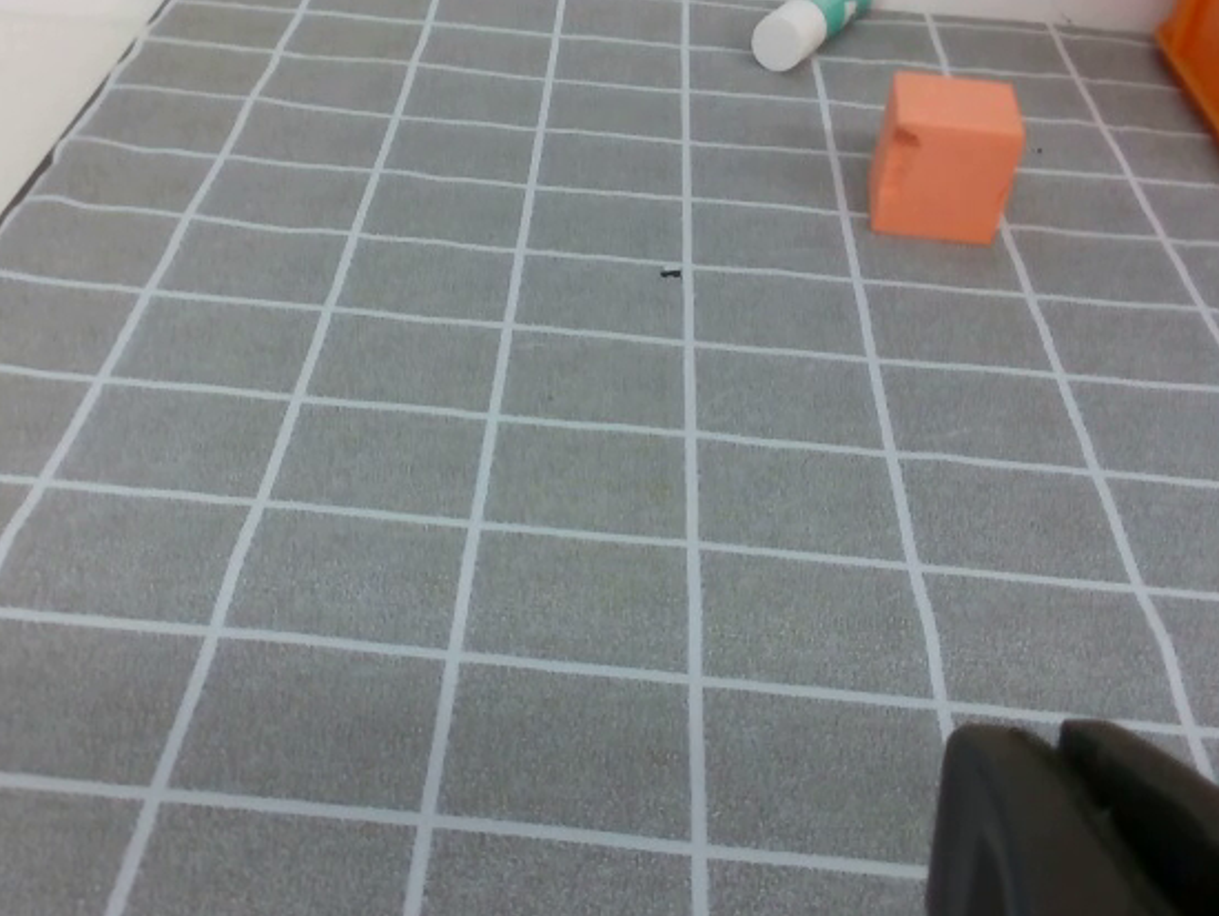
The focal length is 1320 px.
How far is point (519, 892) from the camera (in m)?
0.236
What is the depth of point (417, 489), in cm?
31.7
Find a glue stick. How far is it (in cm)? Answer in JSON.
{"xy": [798, 27], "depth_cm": 49.9}
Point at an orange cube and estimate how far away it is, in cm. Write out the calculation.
Location: (951, 134)
Opposite edges: (937, 237), (957, 78)
Span in the image = √((957 − 937)² + (237 − 78)²) = 160 px
Real span ≈ 4.9 cm
Depth = focal length × real span ÷ span in the image = 1320 × 4.9 ÷ 160 = 40.4 cm
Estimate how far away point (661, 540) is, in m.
0.307
